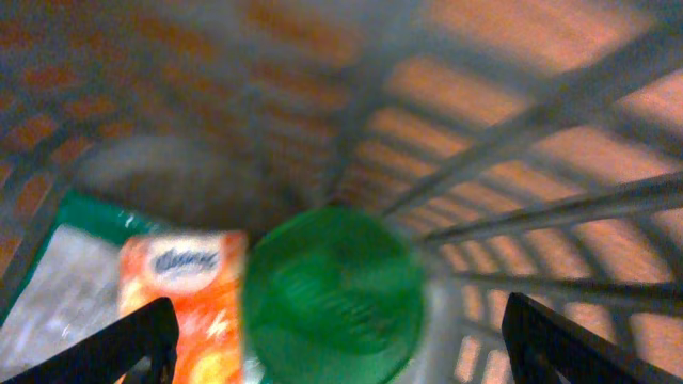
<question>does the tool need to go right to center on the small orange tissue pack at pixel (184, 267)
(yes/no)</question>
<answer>No.</answer>
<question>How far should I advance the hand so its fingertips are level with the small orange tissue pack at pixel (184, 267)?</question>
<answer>Approximately 2 inches.</answer>
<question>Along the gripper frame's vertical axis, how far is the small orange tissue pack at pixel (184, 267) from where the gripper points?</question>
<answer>1 inch down.</answer>
